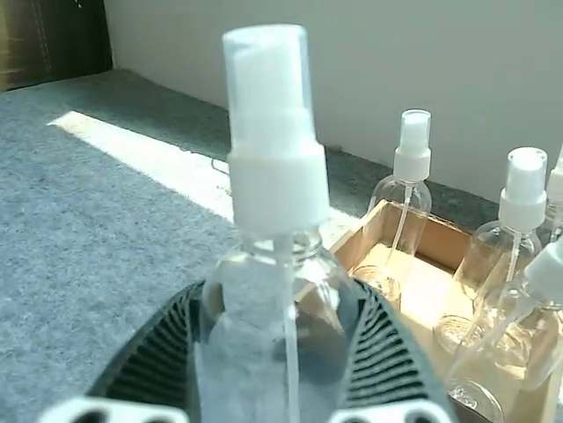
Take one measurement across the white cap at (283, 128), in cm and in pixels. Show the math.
Actual size ≈ 1.9 cm
Edge pixels: (232, 134), (313, 125)
Apparent size = √((313 − 232)² + (134 − 125)²) = 81 px
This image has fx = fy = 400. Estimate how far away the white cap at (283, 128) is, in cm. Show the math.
Distance from the camera = focal length × actual size ÷ apparent size = 400 × 1.9 ÷ 81 = 9.4 cm
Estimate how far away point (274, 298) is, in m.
0.101
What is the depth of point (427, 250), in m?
0.351
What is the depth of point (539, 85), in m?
0.372
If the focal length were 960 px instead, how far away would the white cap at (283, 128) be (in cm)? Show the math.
Distance from the camera = focal length × actual size ÷ apparent size = 960 × 1.9 ÷ 81 = 22.5 cm
